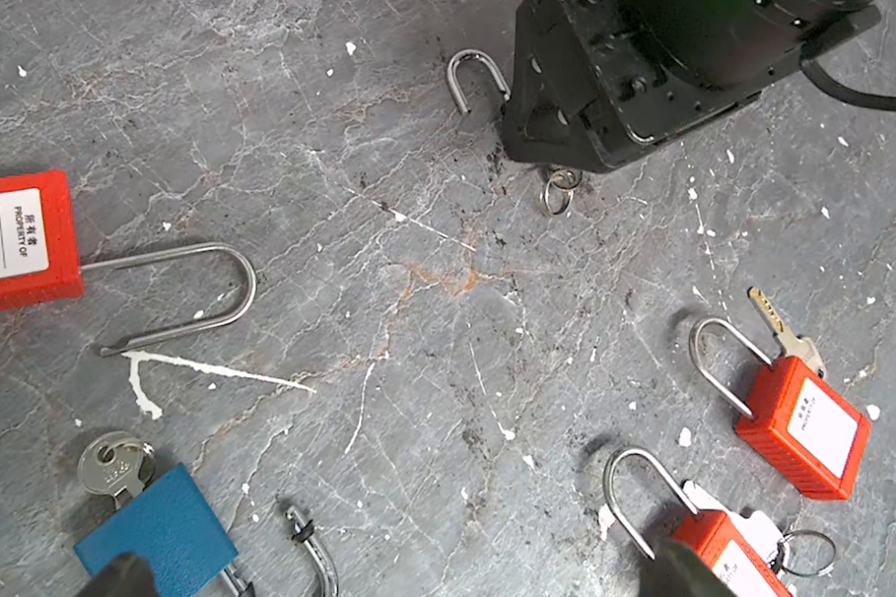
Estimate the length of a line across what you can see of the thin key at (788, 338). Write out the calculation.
True size ≈ 4.5 cm
Opposite edges: (754, 304), (824, 373)
Size in pixels = √((824 − 754)² + (373 − 304)²) = 98 px
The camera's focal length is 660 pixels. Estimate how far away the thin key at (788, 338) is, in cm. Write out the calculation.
Distance from the camera = focal length × true size ÷ size in pixels = 660 × 4.5 ÷ 98 = 30.3 cm
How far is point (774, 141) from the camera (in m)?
0.365
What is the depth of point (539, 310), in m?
0.288
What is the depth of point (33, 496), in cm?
21.3
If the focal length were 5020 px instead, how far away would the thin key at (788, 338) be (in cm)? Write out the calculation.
Distance from the camera = focal length × true size ÷ size in pixels = 5020 × 4.5 ÷ 98 = 230.5 cm
